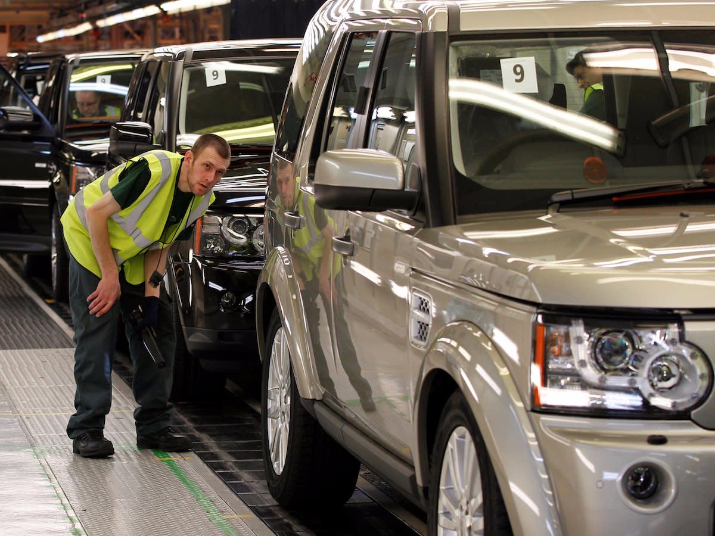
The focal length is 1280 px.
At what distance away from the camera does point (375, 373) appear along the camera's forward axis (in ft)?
13.8

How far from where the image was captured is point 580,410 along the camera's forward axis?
117 inches

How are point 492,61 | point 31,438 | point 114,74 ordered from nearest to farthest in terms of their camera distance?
point 492,61, point 31,438, point 114,74

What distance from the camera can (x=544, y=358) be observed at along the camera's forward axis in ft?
9.93

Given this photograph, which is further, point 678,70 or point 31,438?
point 31,438

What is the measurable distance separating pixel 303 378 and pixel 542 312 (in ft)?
7.12

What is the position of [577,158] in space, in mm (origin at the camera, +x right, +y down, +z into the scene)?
(684, -342, 3975)

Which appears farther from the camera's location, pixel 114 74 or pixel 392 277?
pixel 114 74

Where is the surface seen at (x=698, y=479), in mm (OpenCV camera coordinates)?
(766, 475, 2873)

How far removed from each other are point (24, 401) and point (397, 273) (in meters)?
4.34

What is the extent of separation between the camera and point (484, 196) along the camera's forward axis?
12.6 feet

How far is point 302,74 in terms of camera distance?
5.74 m

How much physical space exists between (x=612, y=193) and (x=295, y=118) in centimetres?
224

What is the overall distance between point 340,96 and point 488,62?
3.65 feet

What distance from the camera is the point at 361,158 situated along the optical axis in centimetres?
382

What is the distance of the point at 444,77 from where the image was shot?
159 inches

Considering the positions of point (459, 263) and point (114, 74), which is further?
point (114, 74)

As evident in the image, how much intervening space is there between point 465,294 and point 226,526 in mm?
2272

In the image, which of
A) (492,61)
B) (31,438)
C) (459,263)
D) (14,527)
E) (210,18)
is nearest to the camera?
(459,263)

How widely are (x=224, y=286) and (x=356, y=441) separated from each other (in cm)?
268

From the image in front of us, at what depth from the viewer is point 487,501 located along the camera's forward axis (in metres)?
3.23

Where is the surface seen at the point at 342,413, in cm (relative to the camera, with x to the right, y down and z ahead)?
(-5, 54, 475)

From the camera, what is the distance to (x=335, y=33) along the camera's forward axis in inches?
207
